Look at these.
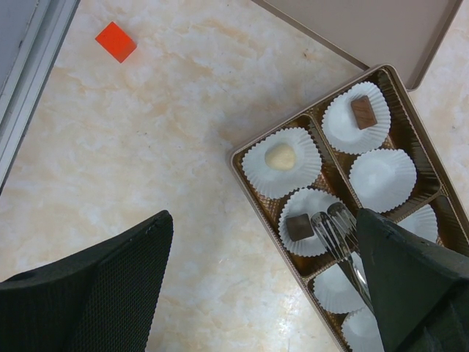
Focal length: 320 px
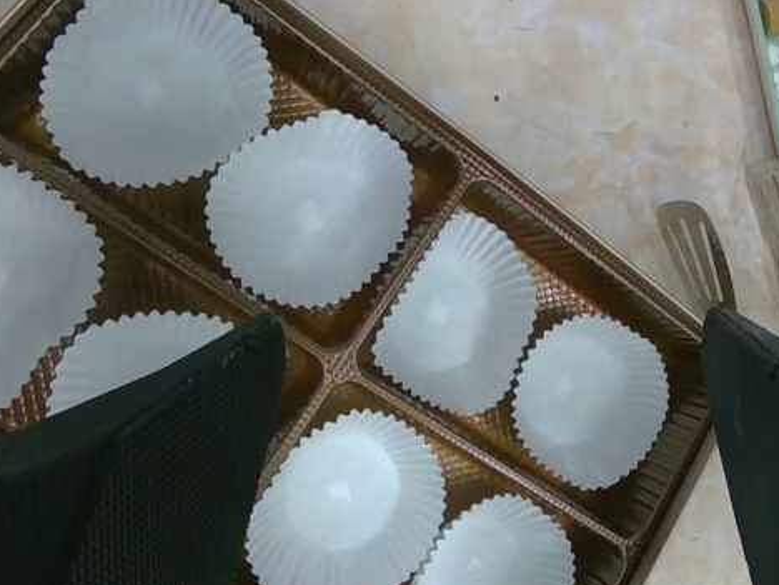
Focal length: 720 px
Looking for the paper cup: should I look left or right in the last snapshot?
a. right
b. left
b. left
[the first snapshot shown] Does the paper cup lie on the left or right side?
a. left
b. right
b. right
